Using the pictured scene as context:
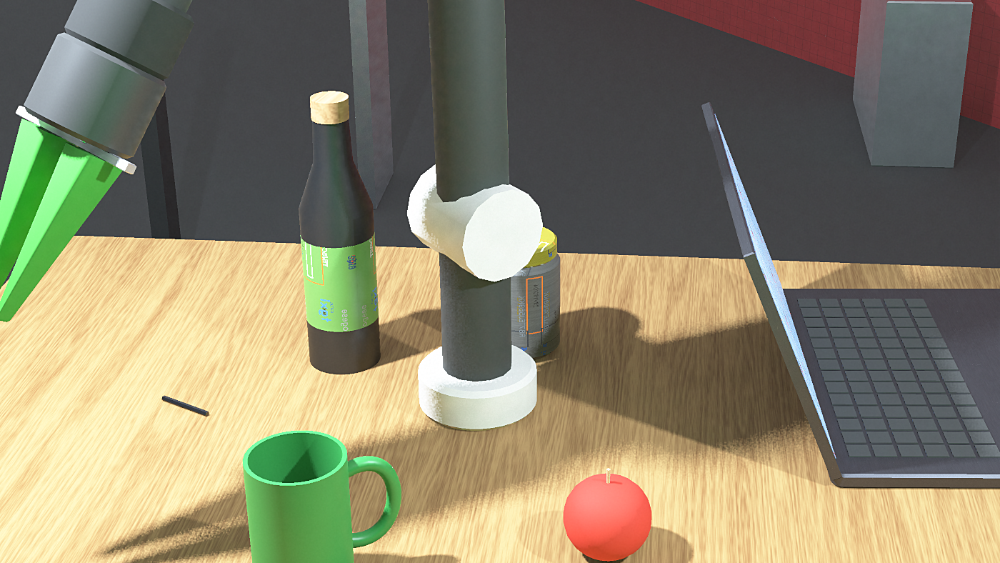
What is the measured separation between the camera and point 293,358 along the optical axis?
1.319 metres

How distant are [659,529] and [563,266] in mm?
439

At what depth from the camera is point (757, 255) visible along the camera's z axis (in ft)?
3.521

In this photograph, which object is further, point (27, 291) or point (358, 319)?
point (358, 319)

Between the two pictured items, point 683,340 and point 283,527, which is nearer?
point 283,527

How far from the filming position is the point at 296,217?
3777mm

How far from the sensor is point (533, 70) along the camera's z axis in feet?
15.756

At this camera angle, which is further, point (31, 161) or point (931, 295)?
point (931, 295)

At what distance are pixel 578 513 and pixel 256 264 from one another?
56.8 cm

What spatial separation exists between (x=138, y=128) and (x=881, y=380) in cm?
62.3

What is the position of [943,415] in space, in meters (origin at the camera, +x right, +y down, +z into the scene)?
(0.340, 0.103, 1.195)

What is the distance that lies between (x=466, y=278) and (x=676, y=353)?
23.8 cm

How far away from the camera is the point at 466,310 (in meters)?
1.181

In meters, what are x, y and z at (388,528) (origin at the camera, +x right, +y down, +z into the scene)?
(-0.074, 0.164, 1.038)

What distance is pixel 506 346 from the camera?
1208 millimetres

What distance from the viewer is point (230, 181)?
3.994 metres

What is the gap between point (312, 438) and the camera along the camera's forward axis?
1.020m
